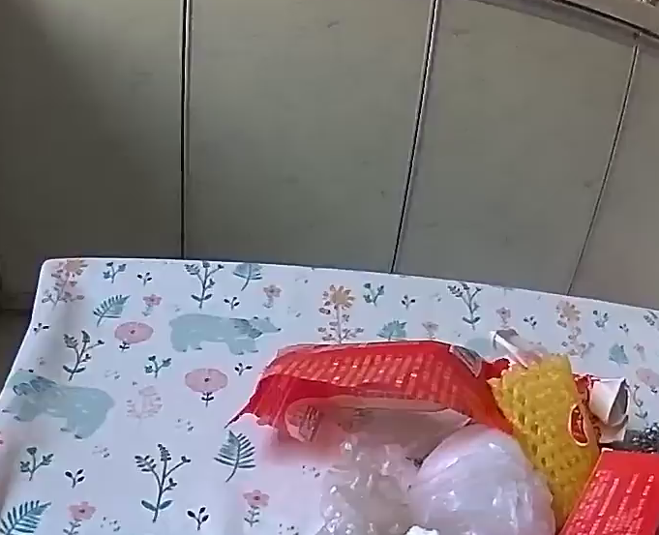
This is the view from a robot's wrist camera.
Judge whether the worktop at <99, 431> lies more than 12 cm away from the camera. Yes.
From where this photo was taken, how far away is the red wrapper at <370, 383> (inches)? 9.3 in.
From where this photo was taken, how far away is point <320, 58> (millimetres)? 936 mm.
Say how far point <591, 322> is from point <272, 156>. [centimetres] 69.0 cm.
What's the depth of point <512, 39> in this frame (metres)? 0.942 m.
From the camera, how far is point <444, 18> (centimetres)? 92.0 cm.
